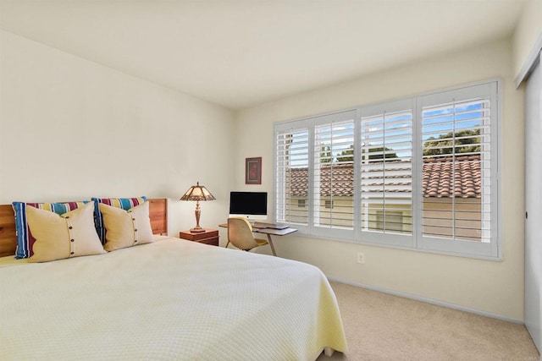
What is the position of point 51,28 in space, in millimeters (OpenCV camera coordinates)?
(-1833, -1272, 2137)

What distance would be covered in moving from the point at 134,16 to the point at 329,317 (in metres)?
2.67

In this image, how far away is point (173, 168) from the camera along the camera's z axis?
3436mm

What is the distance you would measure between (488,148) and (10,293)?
11.9 ft

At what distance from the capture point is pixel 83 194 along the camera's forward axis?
2.59 meters

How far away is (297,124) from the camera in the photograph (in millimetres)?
3629

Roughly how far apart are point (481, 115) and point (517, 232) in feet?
3.54

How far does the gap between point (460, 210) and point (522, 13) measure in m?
1.63

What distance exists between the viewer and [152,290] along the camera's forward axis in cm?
143

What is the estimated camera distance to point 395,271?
2820 mm

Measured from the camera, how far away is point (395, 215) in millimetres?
2803

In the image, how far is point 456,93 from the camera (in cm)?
249

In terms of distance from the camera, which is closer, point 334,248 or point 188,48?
point 188,48

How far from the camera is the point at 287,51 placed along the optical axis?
248cm

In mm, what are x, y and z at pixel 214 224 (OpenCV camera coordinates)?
(-885, 692, 4023)

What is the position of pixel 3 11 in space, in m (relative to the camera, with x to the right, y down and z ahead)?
(-2.02, -1.28, 1.93)

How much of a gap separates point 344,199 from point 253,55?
1.94 meters

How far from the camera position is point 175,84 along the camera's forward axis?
327cm

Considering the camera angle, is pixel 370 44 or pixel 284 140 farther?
pixel 284 140

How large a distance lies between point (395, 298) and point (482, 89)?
222cm

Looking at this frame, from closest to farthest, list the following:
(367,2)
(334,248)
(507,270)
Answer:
(367,2)
(507,270)
(334,248)

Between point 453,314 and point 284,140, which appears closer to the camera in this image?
point 453,314

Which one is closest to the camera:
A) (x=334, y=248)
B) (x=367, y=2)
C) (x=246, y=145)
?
(x=367, y=2)
